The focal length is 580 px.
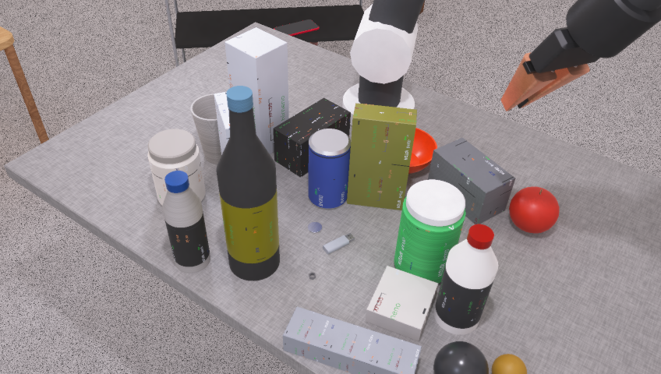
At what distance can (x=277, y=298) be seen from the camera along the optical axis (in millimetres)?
828

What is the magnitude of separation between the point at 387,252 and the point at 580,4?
17.84 inches

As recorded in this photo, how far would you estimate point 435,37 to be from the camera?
8.854 ft

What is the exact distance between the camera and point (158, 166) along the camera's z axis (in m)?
0.883

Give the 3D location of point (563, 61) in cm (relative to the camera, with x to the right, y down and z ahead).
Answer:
(25.2, -13.6, 63.1)

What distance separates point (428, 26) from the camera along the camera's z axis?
2.769 metres

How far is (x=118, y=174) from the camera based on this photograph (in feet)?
3.313

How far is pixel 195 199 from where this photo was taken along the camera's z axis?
2.580ft

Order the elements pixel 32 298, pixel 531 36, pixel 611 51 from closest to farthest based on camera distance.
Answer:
pixel 611 51, pixel 32 298, pixel 531 36

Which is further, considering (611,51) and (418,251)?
(418,251)

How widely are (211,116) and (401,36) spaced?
0.358 meters

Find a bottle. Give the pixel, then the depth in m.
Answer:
(466,282), 0.719 m

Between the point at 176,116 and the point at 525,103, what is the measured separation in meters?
0.677

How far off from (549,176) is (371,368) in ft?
1.724

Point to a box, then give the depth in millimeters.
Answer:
(380, 155), 892 millimeters

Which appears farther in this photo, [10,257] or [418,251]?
[10,257]

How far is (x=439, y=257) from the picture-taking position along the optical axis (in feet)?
2.632

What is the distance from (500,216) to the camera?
0.963 metres

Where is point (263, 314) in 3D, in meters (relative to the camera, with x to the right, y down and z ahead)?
(-0.094, 0.177, 0.808)
